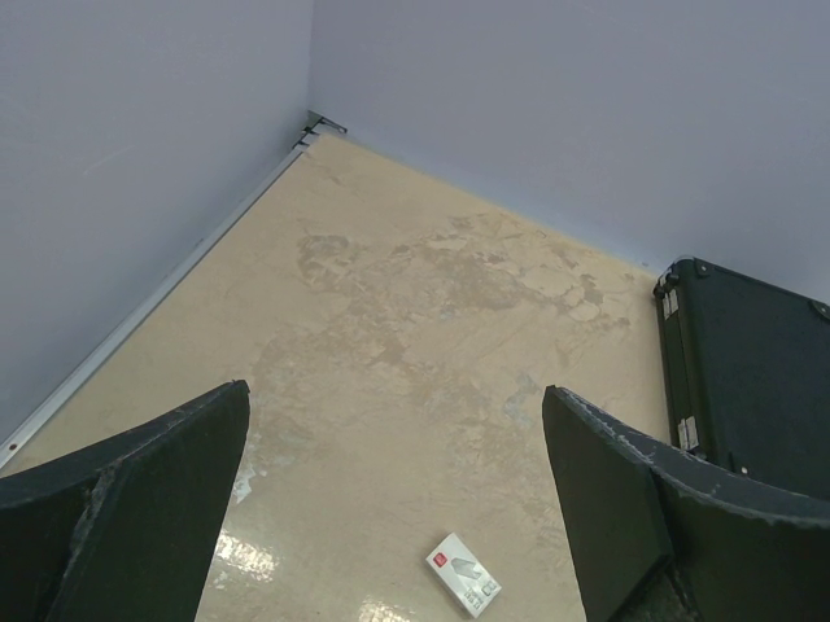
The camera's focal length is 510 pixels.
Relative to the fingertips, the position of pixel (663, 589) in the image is lower.
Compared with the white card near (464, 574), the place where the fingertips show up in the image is higher.
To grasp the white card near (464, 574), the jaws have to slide right.
